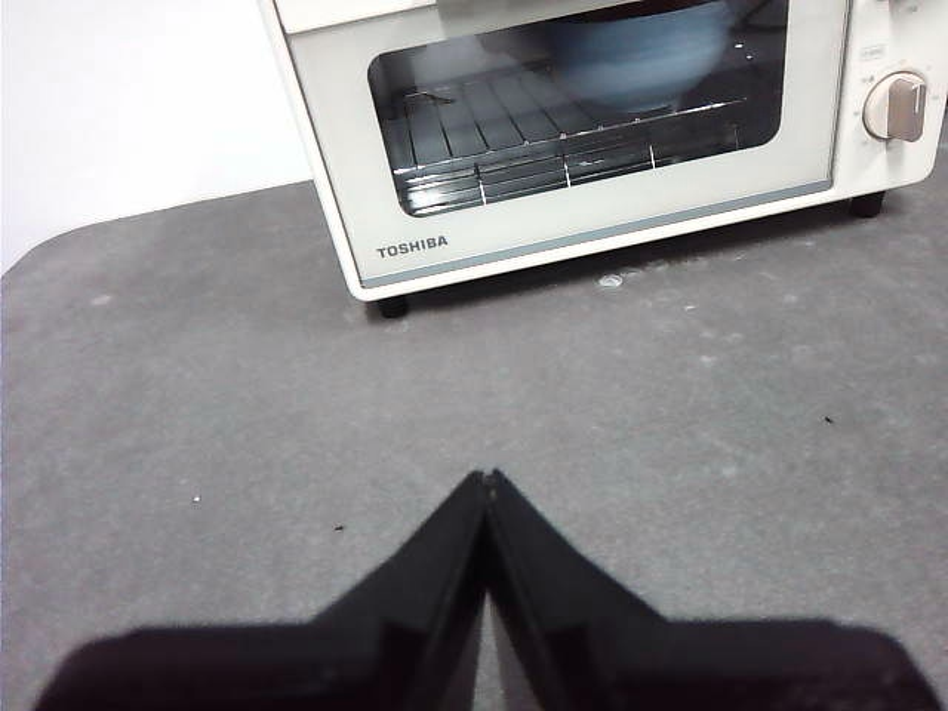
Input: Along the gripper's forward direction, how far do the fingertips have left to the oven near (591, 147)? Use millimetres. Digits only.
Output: 283
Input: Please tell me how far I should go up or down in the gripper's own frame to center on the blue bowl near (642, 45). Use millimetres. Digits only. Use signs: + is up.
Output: 101
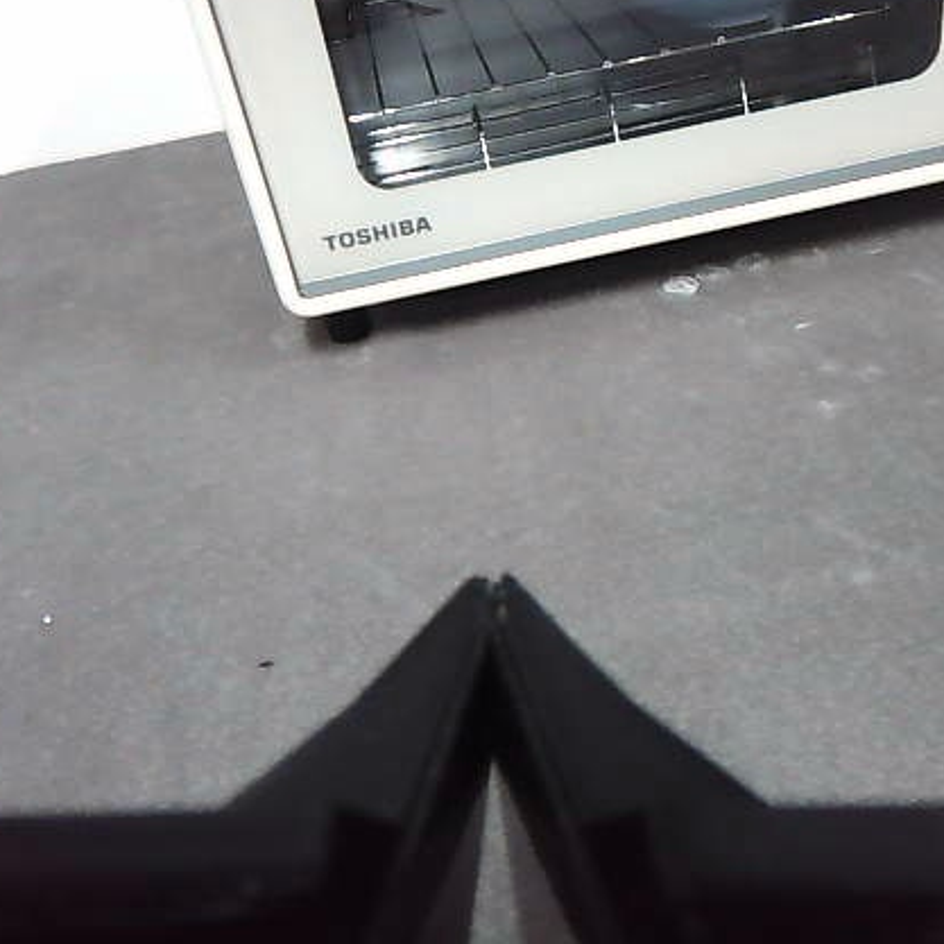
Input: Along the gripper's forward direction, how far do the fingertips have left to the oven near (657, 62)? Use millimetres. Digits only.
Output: 282
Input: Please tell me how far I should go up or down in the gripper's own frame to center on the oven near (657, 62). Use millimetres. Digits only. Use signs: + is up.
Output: 56
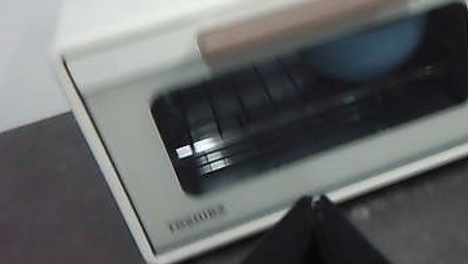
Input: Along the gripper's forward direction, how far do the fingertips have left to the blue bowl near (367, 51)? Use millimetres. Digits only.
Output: 274
